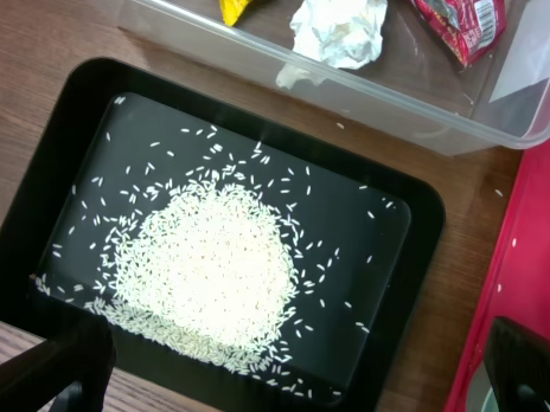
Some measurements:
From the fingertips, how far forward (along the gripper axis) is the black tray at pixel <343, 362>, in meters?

0.131

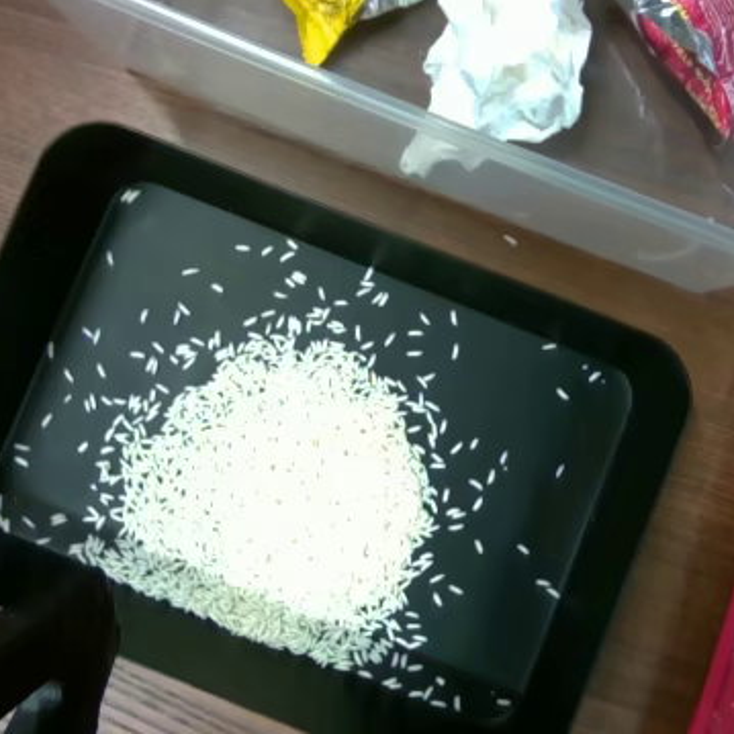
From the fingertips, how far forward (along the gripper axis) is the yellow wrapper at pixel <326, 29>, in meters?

0.249

